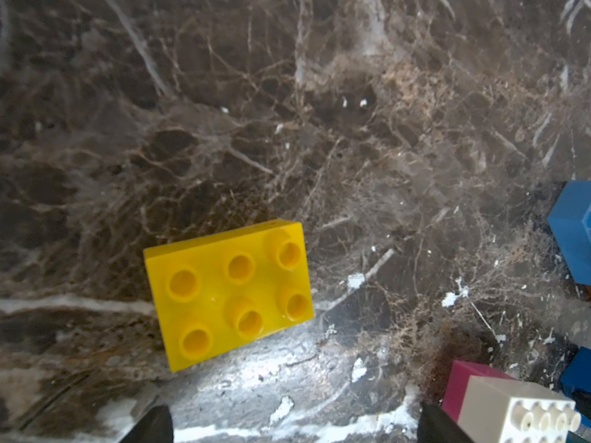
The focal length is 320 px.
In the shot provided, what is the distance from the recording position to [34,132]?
0.088 m

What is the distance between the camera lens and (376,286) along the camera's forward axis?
14.6 centimetres

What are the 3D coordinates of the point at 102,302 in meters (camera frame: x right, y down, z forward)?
(-0.059, 0.023, 0.097)

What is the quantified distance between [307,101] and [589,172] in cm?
22.2

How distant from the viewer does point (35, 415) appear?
91 millimetres

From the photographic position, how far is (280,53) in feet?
0.390

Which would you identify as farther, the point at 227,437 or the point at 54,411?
the point at 227,437

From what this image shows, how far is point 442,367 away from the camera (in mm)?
170

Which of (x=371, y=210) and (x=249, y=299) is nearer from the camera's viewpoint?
(x=249, y=299)

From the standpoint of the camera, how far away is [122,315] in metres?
0.100

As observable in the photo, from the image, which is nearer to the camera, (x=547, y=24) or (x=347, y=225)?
(x=347, y=225)

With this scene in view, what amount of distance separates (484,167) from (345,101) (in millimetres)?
92

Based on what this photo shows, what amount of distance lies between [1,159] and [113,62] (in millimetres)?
38

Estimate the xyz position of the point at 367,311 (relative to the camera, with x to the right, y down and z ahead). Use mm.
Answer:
(32, 38, 144)

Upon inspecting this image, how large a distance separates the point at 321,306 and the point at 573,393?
22.0cm

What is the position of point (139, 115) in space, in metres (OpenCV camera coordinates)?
(-0.047, -0.030, 0.100)

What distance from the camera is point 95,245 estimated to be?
96mm

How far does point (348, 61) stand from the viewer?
132 mm

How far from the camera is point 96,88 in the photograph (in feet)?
0.309

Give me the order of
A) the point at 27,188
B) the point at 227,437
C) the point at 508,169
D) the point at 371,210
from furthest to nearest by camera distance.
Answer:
the point at 508,169, the point at 371,210, the point at 227,437, the point at 27,188

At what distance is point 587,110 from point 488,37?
0.108 metres

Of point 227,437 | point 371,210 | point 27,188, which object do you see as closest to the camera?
point 27,188

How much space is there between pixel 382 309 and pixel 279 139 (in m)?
0.086
